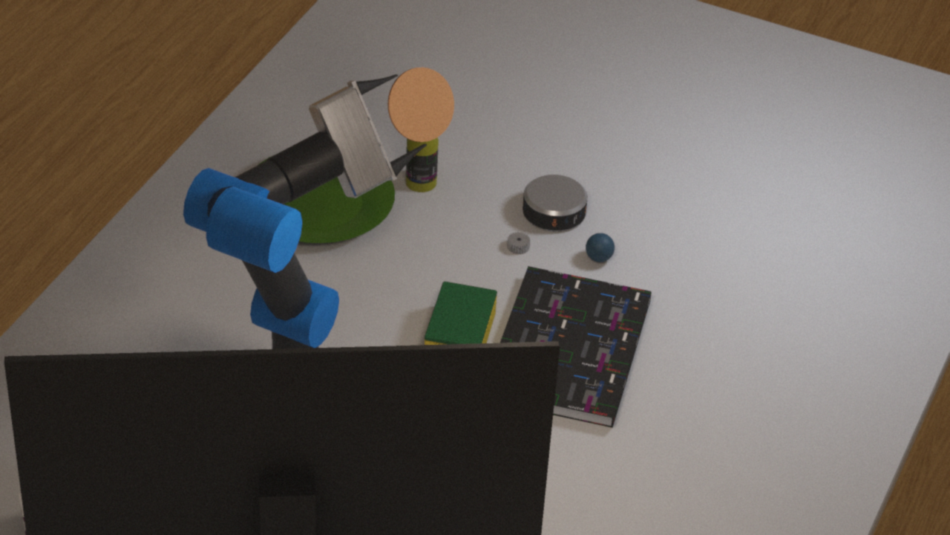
I'd like the distance from the camera to the ball at pixel column 600, row 247. Answer in m. Just the number.
2.86

depth from camera for the bottle at pixel column 422, row 166
Answer in m. Just the number.
2.94

camera to the gear at pixel column 518, row 243 distance pls
Answer in m. Just the number.
2.88

What's the depth of the can at pixel column 554, row 203 in this frame in m? Just the number.
2.91

Can you tell how far the spot at pixel column 68, row 245 is from the camera in m? Just the number.
4.25

